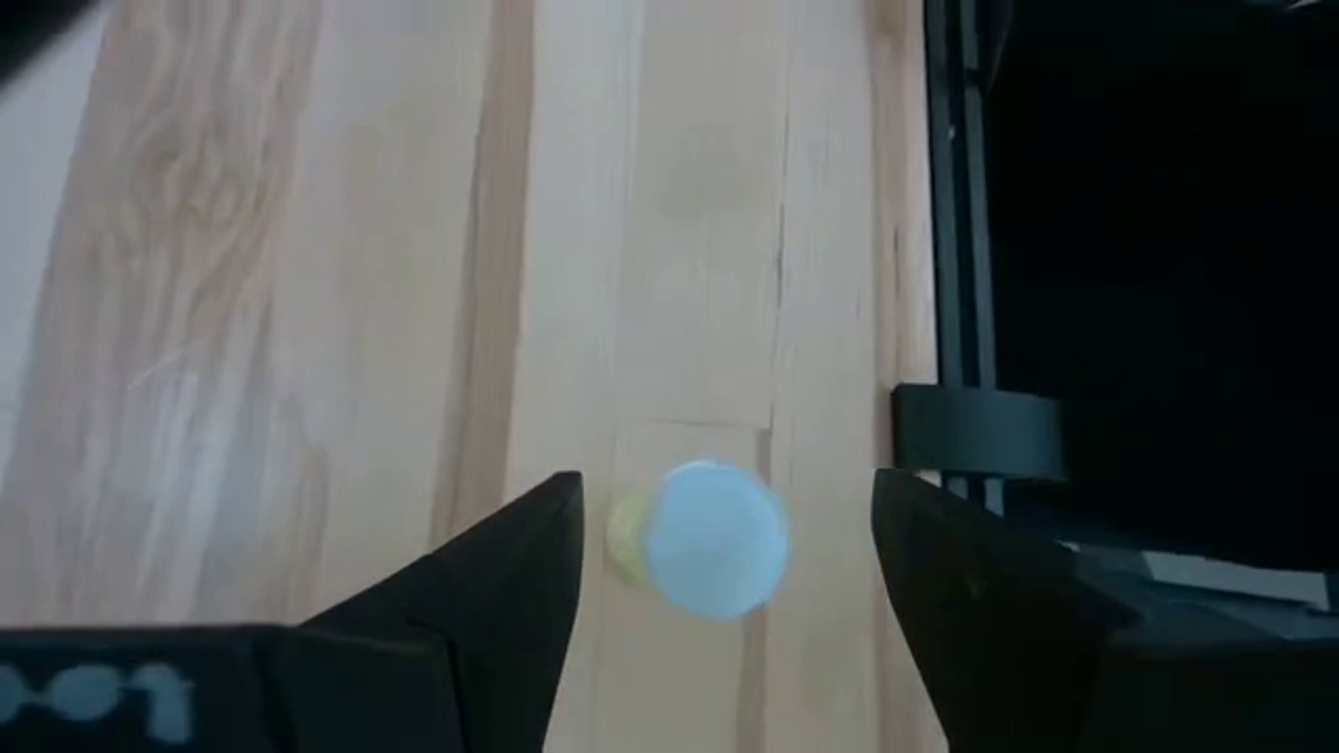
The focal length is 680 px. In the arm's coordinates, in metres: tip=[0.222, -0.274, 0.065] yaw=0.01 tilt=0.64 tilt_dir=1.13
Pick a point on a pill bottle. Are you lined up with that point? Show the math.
Pill bottle: at (710, 542)
Where the gripper would land, going straight down: (709, 505)
Error right in the picture ≈ 0.000 m
Error up in the picture ≈ -0.007 m
Picture right, in the arm's axes = (cos(yaw), sin(yaw)) = (cos(0.01), sin(0.01)) = (1.000, 0.010)
Picture up, in the arm's axes = (-sin(yaw), cos(yaw)) = (-0.010, 1.000)
Move = error right × picture right + error up × picture up = 0.000 × (1.000, 0.010) + (-0.007) × (-0.010, 1.000) = (0.000, -0.007) m
Target = tip + move = (0.222, -0.274) + (0.000, -0.007) = (0.222, -0.281) m
Length of the move = √(0.000² + (-0.007)²) = 0.007 m
Lined up (within 0.02 m)? 0.007 < 0.02, so yes
